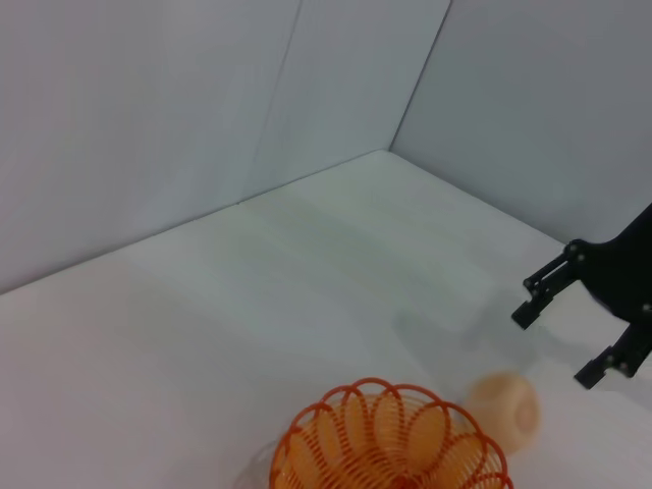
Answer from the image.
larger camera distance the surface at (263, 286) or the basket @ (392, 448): The surface at (263, 286)
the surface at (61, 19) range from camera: 14.3 in
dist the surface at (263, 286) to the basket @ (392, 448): 8.0 in
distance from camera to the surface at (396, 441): 16.9 in
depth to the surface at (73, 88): 15.8 in
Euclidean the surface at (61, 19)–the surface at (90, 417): 9.5 in
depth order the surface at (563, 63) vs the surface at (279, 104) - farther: The surface at (563, 63)
